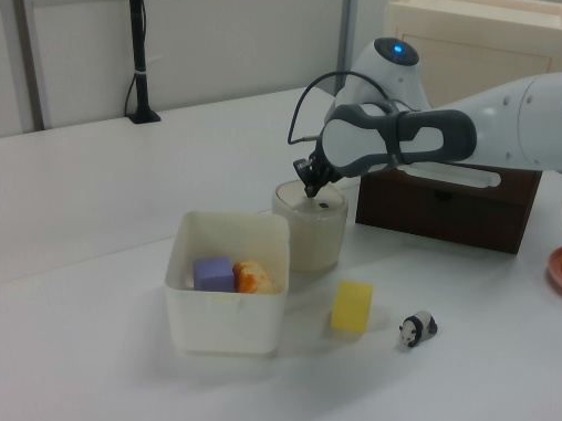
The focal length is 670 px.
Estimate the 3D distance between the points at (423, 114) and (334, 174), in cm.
37.9
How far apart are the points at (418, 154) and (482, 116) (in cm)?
9.2
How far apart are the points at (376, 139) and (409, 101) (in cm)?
11.8
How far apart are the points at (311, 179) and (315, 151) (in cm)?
7.3
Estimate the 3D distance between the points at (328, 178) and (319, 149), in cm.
8.3
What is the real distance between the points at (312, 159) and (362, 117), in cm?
26.2
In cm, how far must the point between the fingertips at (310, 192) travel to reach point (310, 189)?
2.4
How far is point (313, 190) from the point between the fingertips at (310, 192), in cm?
2.6
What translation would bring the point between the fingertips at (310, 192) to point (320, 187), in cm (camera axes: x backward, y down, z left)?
2.6, -0.8, -1.9
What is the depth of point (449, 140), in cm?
78.7
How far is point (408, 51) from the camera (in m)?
0.958
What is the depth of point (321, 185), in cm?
120.9
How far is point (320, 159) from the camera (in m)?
1.125
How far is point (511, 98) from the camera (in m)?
0.754
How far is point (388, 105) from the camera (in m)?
0.937
